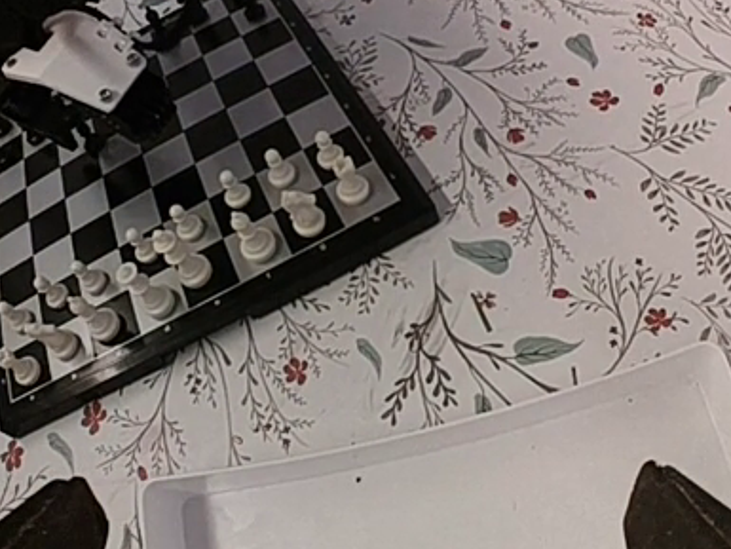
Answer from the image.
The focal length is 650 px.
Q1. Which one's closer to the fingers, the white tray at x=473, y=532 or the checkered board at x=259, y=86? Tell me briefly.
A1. The white tray.

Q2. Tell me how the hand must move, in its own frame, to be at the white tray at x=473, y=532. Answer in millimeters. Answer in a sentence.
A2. Measured from the fingertips in the end effector's frame, the white tray at x=473, y=532 lies 52 mm right, 156 mm down and 101 mm forward.

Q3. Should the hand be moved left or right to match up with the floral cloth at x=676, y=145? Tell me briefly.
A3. My answer: right.

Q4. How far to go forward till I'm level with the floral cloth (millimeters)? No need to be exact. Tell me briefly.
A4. 252 mm forward.

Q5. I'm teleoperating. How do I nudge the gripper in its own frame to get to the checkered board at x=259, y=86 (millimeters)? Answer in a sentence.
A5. You'd move 61 mm left, 32 mm down and 347 mm forward.

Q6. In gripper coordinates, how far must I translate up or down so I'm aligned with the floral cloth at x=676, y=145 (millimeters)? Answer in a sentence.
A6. The TCP, moving up or down in the gripper frame to center on the floral cloth at x=676, y=145, needs to go 35 mm down.

